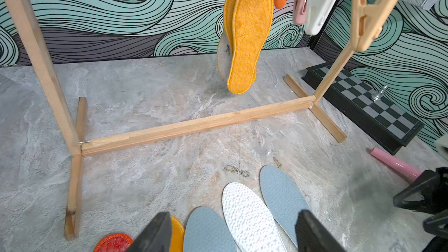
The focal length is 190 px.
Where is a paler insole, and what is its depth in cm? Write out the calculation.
Pixel: (249, 219)
Opposite edges: (234, 240), (275, 224)
Span in pixels = √((275 − 234)² + (240 − 224)²) = 44 px
Actual span ≈ 7.8 cm
Depth = focal length × actual span ÷ span in pixels = 190 × 7.8 ÷ 44 = 33.7 cm
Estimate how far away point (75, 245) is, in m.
0.27
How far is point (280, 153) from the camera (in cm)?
45.2
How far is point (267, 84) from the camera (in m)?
0.63
